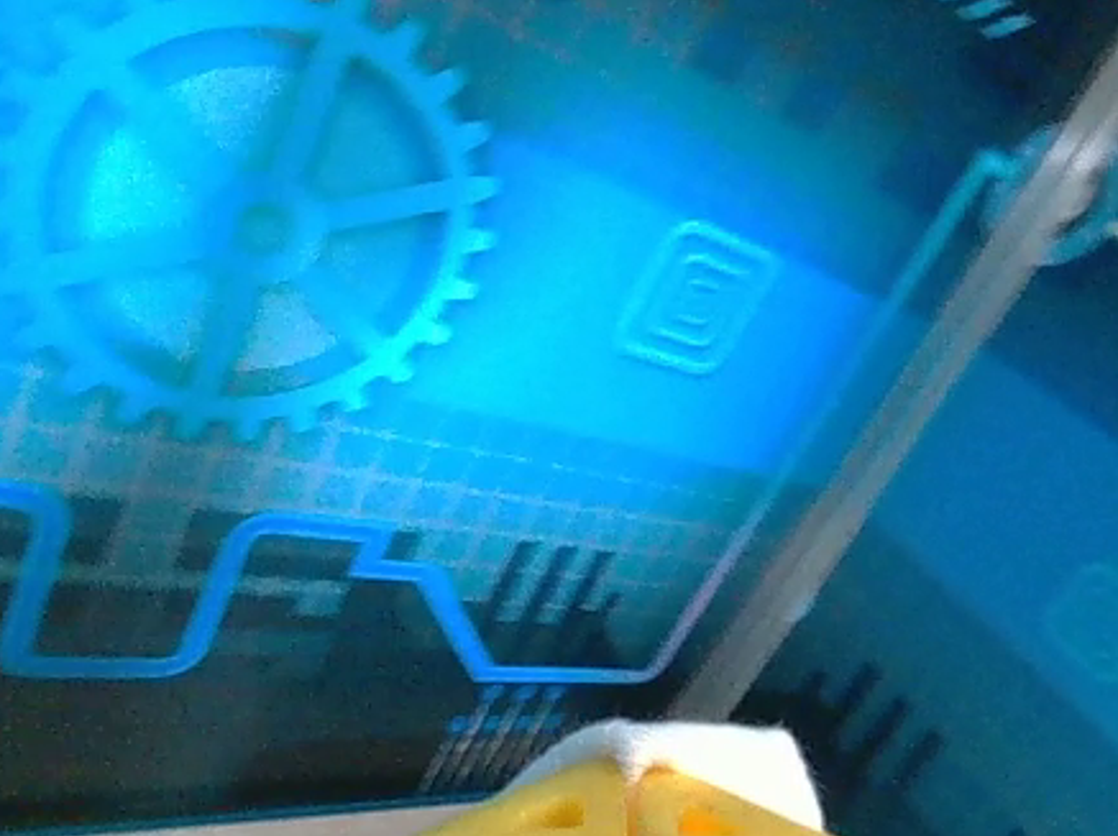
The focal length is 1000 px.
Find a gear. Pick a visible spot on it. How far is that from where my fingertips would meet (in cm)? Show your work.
Where the fingertips would meet: at (630, 821), depth ≈ 9.3 cm
Gear: at (244, 190), depth ≈ 55.1 cm
Ahead = object depth - fingertip depth = 55.1 - 9.3 = 45.8 cm
Right of the fingertips ≈ -20.8 cm
Down from the fingertips ≈ -18.2 cm
Total distance = √(ahead² + right² + down²) = √(45.8² + (-20.8)² + (-18.2)²) = 53.5 cm
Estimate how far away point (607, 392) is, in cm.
77.3
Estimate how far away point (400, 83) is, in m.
0.56
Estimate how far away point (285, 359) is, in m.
0.62
